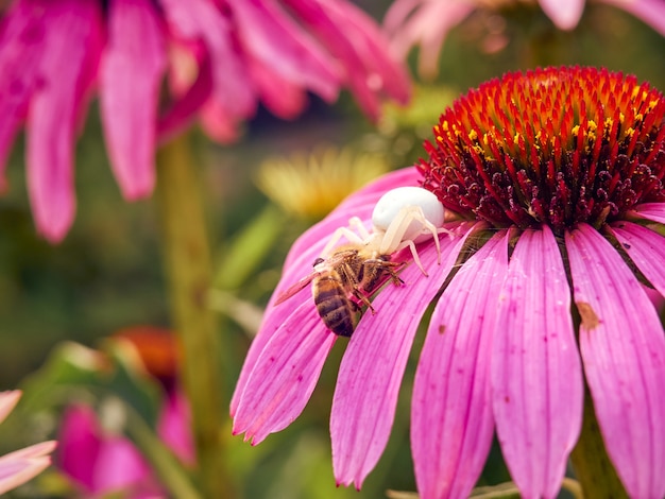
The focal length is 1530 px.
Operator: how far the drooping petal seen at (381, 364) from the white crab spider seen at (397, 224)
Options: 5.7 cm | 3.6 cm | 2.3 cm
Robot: 2.3 cm
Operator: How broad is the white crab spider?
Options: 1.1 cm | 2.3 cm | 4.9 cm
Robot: 1.1 cm
